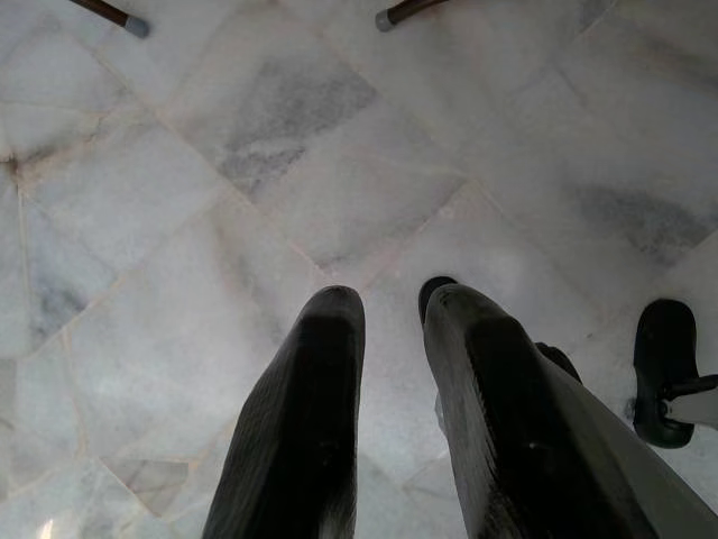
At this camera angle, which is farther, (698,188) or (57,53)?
(57,53)

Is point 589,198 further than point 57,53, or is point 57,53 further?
point 57,53

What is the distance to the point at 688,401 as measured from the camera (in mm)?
556

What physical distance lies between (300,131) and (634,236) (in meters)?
0.508

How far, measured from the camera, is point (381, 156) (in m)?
0.677

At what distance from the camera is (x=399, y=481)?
0.669 m

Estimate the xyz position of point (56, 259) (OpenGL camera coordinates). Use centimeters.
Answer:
(-50.1, 1.2, -74.1)

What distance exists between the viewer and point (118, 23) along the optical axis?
694mm

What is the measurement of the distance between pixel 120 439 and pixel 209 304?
10.48 inches

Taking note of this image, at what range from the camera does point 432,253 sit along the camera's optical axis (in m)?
0.667

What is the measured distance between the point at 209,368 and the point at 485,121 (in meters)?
0.560

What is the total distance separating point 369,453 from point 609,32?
0.702m

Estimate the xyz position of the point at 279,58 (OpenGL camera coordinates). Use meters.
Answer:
(-0.128, 0.321, -0.699)

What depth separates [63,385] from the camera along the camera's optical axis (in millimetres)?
740

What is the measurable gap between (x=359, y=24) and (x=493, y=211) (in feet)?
1.137

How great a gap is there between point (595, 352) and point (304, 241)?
1.473 feet

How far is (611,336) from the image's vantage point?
642 mm

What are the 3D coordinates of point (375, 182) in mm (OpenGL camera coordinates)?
(18, 126, -678)

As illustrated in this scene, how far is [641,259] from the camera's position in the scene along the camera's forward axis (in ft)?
2.097

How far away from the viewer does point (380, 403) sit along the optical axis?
673 millimetres
